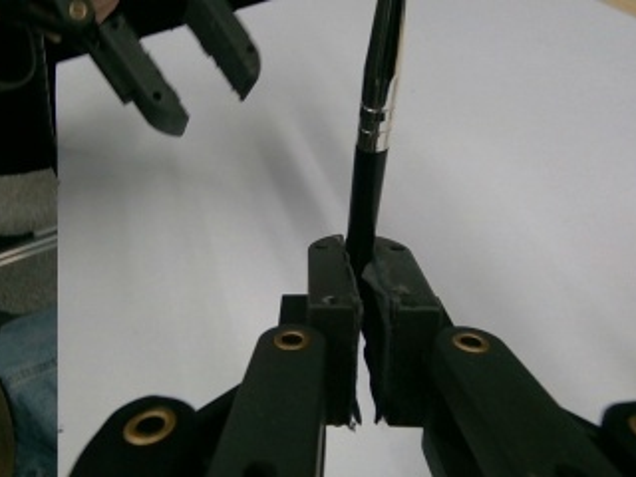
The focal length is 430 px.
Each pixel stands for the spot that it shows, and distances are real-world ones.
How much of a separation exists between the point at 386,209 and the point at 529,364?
0.397 ft

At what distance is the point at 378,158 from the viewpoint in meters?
0.086

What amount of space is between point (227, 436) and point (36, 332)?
1.335ft

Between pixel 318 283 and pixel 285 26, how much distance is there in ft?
1.415

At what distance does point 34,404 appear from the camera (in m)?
0.334

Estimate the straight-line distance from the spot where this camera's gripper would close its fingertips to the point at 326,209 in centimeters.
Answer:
17.4

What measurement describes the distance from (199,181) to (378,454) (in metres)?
0.221

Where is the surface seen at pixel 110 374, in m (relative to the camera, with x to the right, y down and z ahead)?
(-0.113, 0.074, 0.233)

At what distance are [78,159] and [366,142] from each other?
348 millimetres

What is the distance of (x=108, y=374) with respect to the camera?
0.233 metres

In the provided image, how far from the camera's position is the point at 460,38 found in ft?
1.285

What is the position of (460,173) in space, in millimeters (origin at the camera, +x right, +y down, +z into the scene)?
(95, -43, 289)

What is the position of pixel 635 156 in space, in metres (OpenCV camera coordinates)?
(0.203, -0.053, 0.277)

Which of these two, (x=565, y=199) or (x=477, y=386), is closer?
(x=477, y=386)

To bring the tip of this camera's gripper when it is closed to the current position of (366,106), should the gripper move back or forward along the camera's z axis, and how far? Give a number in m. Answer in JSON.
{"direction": "back", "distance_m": 0.031}

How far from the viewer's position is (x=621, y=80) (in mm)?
326

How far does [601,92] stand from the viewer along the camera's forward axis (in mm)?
320

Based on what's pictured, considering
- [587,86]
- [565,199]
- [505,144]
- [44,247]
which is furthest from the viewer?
[44,247]

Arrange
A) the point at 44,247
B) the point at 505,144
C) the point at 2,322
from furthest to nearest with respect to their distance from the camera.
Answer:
the point at 44,247 > the point at 2,322 > the point at 505,144

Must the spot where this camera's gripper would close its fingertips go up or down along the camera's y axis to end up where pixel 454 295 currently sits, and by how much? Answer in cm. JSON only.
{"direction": "down", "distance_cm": 2.4}

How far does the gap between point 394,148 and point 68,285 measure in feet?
0.787

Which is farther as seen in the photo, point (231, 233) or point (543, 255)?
point (231, 233)

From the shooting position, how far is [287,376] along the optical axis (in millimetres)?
62

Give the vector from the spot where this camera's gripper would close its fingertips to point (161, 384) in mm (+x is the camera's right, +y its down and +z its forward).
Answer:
(-89, 70, 113)

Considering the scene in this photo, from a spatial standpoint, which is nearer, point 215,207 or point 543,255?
point 543,255

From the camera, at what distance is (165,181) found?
32.6 cm

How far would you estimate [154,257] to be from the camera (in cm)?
28.1
